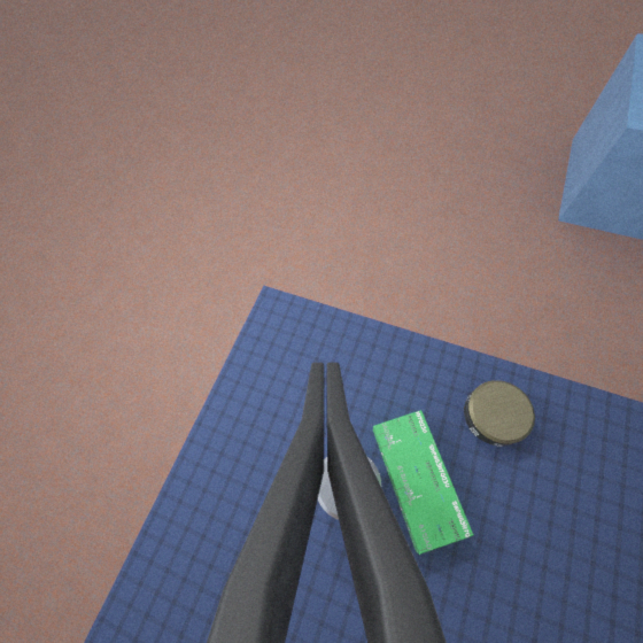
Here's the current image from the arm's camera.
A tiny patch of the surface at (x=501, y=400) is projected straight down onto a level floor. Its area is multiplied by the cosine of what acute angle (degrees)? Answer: 0
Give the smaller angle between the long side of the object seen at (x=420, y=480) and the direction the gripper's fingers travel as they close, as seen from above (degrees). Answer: 73
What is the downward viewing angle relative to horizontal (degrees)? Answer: 65
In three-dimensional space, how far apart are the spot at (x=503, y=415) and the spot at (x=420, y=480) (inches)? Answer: 5.6
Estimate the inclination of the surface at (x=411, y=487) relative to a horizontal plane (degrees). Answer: 0
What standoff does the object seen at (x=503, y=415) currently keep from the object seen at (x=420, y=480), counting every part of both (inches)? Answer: 2.3
